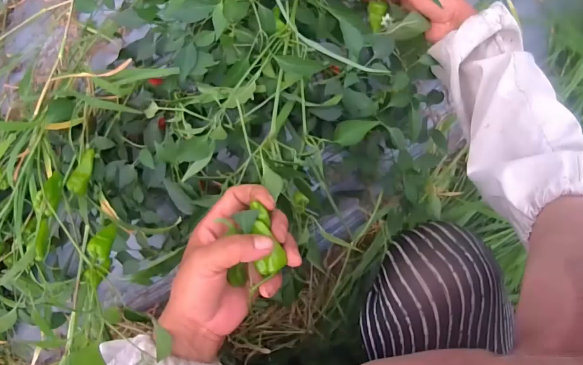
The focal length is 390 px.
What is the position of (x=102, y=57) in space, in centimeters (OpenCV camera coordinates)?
(-30.4, -19.0, 54.8)

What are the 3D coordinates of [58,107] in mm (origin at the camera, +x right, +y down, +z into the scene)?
(-279, -79, 401)

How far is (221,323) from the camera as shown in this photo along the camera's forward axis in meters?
0.325

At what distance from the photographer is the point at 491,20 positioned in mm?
343

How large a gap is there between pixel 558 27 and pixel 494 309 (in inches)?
23.68

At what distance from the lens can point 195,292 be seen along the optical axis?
0.303 metres

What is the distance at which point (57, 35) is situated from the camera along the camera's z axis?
0.533m

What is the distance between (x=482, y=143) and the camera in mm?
376

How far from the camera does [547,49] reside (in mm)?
606

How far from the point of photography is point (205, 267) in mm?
296

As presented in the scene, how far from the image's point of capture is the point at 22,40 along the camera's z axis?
0.533 metres

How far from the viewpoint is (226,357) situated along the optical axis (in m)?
0.660

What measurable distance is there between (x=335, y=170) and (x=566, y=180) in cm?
33.7

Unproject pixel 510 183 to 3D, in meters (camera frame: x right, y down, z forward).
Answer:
(0.200, 0.007, 0.321)

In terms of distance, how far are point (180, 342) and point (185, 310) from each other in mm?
34
